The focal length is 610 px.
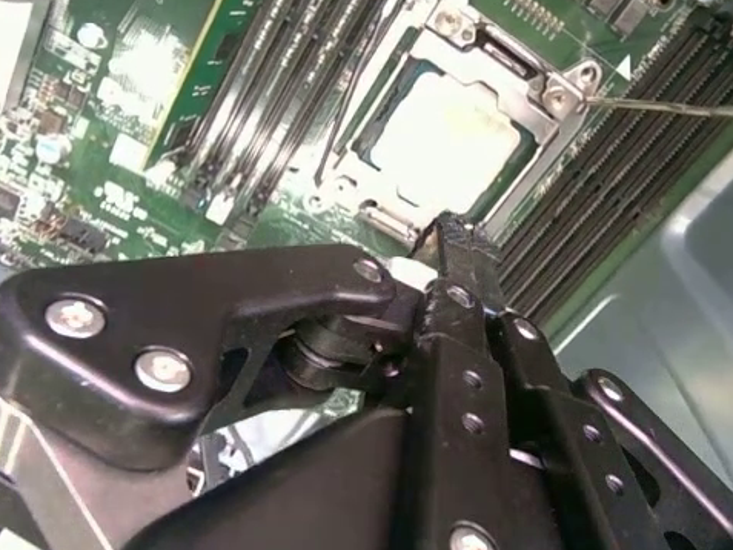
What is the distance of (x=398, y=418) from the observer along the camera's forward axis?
0.279 ft

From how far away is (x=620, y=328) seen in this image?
0.753 feet

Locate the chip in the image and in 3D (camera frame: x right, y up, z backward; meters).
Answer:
(444, 139), at (0.028, 0.048, -0.215)

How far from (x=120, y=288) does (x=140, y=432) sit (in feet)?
0.072

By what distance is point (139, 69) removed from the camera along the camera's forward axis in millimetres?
218

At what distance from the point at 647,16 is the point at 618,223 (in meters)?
0.075

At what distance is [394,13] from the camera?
0.663 ft

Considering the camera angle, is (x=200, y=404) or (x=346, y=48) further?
(x=346, y=48)

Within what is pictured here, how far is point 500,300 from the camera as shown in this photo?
0.136m

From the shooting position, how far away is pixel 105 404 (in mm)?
65

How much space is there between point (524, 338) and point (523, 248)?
0.127 metres

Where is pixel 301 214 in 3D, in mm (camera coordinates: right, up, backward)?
(-25, 24, -242)

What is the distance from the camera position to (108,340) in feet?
0.234

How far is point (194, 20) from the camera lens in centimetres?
20.9

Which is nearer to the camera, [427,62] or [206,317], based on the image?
[206,317]

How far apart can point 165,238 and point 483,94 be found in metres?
0.137

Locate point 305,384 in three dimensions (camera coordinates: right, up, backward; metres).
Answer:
(-0.011, -0.019, -0.108)

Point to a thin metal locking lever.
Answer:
(675, 106)

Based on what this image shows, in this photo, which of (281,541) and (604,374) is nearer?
(281,541)
